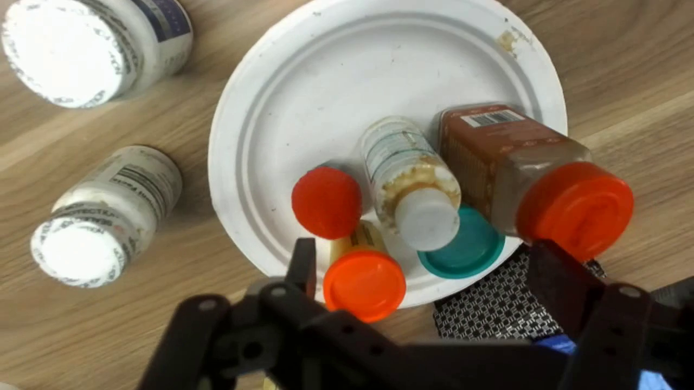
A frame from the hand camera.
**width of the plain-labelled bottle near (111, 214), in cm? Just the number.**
4.5

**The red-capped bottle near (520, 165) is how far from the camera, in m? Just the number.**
0.166

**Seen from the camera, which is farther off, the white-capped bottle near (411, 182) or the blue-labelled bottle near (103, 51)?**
white-capped bottle

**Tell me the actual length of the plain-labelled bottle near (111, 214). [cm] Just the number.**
8.7

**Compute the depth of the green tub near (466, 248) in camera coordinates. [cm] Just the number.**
23.1

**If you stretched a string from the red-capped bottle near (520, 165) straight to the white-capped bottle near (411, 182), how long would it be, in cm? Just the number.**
4.5

